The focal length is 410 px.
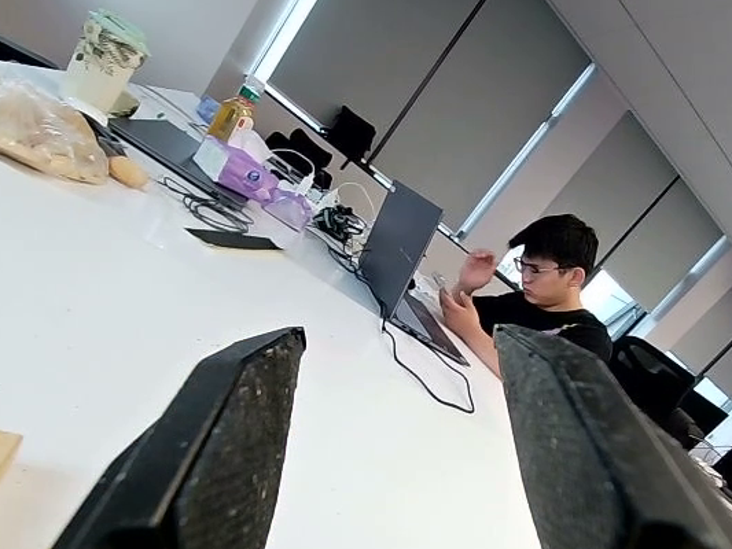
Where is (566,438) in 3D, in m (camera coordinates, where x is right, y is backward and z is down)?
(0.031, -0.061, 0.025)

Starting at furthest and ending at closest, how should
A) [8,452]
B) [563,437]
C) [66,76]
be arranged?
1. [66,76]
2. [8,452]
3. [563,437]

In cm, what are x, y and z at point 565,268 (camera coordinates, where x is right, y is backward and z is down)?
(50.9, -104.5, -1.5)

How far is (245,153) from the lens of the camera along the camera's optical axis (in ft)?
2.63

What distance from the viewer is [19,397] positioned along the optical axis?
211 millimetres

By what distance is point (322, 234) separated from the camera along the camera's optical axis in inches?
42.06

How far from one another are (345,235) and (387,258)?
0.28m

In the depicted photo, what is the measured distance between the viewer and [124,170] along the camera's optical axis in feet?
1.78

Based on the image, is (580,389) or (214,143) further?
(214,143)

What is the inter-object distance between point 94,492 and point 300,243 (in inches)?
32.36

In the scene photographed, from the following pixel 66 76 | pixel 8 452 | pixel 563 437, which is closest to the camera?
pixel 563 437

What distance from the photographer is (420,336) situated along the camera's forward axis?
81.1 cm

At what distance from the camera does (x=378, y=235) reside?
952 millimetres

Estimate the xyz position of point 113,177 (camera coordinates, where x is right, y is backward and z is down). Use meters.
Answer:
(-0.310, -0.544, -0.117)

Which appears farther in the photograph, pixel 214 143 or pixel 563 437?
pixel 214 143

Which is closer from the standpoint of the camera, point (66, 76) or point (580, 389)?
point (580, 389)

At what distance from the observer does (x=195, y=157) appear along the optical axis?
2.664 feet

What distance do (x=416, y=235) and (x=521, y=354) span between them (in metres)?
0.70

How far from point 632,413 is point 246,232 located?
2.286 feet

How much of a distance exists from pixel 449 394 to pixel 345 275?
350mm

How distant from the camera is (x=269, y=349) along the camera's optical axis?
3.18 inches

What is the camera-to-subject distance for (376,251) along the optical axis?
3.053 ft

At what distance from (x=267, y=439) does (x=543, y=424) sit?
1.97 inches
